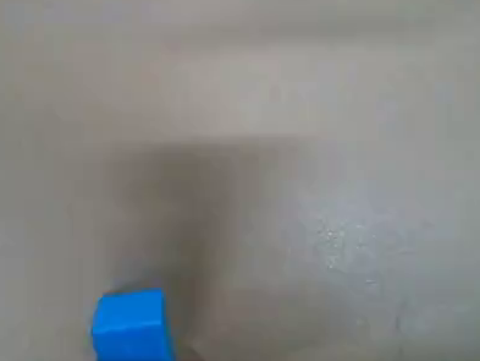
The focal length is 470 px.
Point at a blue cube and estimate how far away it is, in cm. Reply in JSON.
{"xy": [130, 334], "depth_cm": 12.1}
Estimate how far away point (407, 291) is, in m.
0.14
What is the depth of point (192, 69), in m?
0.12
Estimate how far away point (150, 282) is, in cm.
14.1
